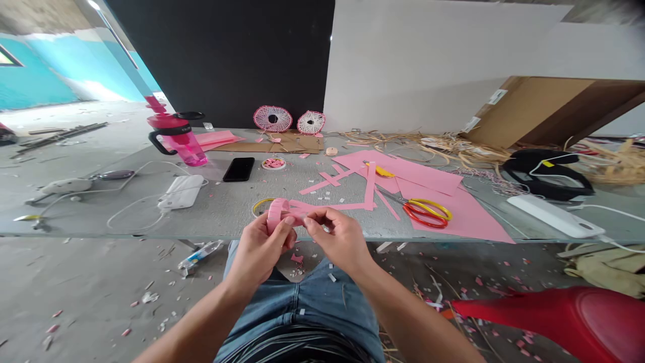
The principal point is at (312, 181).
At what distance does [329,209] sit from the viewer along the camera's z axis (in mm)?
238

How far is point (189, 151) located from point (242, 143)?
24.0 cm

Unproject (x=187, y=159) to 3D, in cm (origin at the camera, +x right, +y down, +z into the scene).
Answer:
(-44.8, -10.3, 57.2)

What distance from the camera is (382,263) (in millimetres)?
1059

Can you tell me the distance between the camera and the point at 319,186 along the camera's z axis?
50.1cm

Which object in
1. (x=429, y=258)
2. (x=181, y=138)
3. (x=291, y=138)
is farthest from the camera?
(x=429, y=258)

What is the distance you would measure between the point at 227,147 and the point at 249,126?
70.7 centimetres

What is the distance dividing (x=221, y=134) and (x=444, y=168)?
3.460ft

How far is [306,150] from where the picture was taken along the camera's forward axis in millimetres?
707

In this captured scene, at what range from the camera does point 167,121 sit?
0.454 m

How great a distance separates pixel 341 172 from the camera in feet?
1.891

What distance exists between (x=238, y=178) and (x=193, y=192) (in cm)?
13.1

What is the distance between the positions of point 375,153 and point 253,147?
551 mm

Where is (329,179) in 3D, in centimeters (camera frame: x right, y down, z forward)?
(5.8, -0.6, 53.5)

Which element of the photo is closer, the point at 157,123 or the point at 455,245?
the point at 157,123

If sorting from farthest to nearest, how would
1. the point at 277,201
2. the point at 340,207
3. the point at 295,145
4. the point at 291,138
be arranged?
the point at 291,138
the point at 295,145
the point at 340,207
the point at 277,201

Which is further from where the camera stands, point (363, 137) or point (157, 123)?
point (363, 137)

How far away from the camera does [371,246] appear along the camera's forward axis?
3.854 ft

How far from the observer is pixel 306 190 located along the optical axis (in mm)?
484

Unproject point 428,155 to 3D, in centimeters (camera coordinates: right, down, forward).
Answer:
(53.3, -15.6, 72.9)

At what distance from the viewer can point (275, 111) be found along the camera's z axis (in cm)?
84.1

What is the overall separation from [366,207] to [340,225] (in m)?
0.237

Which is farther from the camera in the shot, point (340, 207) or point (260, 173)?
point (260, 173)
